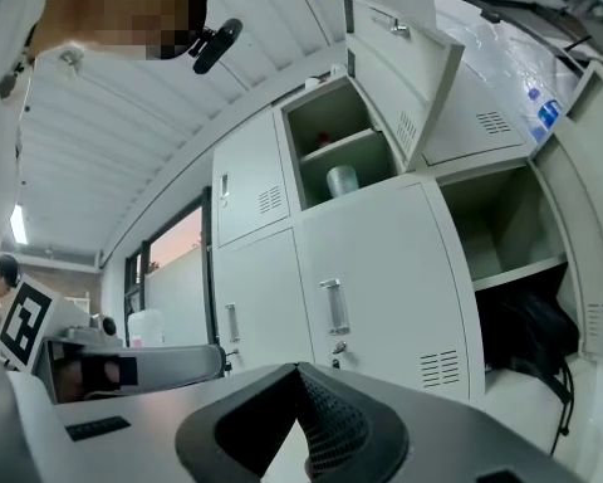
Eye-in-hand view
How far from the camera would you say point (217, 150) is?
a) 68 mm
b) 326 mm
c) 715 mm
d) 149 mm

c

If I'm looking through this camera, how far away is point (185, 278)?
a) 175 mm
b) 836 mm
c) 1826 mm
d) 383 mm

c

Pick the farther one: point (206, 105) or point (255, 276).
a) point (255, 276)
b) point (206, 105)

b

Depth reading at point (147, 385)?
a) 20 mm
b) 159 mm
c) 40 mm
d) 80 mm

d

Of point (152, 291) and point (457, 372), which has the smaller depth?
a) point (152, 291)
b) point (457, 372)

b

